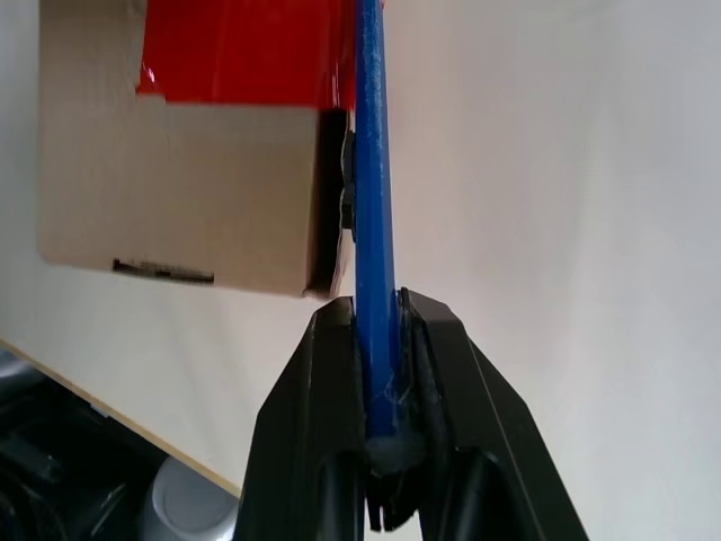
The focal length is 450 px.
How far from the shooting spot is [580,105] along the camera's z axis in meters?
0.166

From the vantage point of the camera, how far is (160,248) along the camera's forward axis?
12.7cm

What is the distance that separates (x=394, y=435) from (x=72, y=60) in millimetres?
135

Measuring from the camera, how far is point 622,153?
165 millimetres

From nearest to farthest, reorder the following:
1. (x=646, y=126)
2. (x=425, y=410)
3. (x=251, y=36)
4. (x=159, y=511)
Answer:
(x=425, y=410) < (x=251, y=36) < (x=646, y=126) < (x=159, y=511)

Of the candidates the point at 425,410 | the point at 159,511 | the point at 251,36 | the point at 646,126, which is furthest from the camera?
the point at 159,511

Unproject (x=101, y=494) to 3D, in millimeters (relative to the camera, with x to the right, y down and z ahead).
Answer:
(-171, 154, 304)

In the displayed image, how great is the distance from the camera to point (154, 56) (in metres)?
0.121

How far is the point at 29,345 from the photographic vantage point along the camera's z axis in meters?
0.218

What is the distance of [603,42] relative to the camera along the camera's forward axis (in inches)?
6.35

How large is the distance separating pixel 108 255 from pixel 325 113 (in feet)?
0.250

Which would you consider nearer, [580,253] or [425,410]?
[425,410]

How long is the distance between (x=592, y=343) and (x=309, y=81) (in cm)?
14.5

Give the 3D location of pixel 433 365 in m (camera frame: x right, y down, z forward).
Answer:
(0.012, 0.015, 0.068)

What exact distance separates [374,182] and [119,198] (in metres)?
0.082

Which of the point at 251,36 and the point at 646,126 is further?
the point at 646,126

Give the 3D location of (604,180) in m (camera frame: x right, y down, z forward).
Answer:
(0.096, -0.034, 0.167)

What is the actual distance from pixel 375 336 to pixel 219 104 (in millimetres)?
80

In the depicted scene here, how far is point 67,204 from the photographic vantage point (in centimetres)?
13.2

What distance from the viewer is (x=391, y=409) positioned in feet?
0.221

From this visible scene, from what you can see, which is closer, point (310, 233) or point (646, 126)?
point (310, 233)

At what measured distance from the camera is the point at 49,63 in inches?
5.04
